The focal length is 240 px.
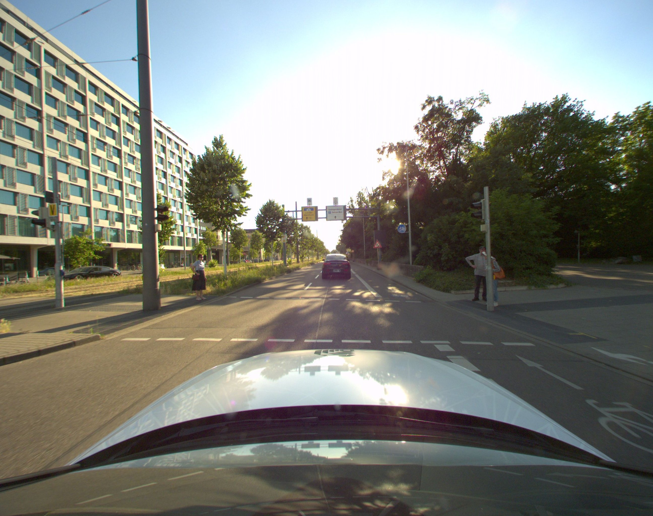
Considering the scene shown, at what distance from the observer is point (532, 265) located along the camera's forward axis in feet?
34.8

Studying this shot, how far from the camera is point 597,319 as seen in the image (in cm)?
544

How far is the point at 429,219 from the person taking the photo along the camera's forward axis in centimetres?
1737

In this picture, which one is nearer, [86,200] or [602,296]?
[602,296]

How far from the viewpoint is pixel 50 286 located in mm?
14049

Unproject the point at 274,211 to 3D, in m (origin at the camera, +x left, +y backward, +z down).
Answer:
(5.15, -22.10, -4.00)

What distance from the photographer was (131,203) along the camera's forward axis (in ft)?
150

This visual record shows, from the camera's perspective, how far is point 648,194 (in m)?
17.8

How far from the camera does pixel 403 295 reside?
9.82 m

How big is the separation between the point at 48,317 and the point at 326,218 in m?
23.4

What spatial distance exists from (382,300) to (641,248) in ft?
118

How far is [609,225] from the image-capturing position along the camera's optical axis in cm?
3239

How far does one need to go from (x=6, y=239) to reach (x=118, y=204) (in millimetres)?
16373

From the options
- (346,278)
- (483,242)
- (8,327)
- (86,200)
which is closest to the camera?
(8,327)

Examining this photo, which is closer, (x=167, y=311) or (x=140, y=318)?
(x=140, y=318)

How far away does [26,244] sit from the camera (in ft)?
97.7

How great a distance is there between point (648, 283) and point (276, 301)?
14.6 metres

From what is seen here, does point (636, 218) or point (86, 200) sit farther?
point (86, 200)

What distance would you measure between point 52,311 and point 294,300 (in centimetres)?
694

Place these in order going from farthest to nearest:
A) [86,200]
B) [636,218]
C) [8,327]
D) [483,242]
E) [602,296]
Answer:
1. [86,200]
2. [636,218]
3. [483,242]
4. [602,296]
5. [8,327]

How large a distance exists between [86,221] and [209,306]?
44815mm

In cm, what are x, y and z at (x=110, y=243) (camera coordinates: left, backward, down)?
(3684, -4076, -210)

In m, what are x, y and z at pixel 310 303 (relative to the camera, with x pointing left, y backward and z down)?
(0.69, -8.14, 1.56)
